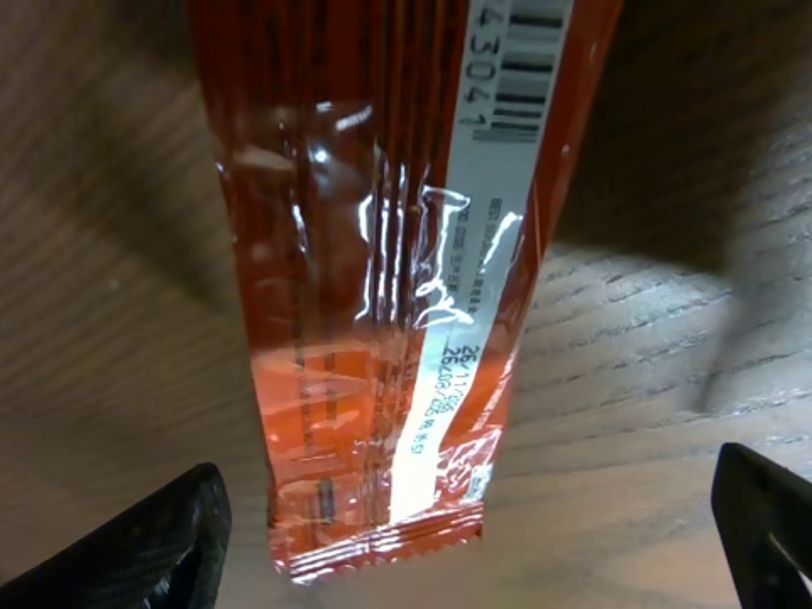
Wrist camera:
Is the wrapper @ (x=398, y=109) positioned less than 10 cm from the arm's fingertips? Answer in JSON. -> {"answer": true}
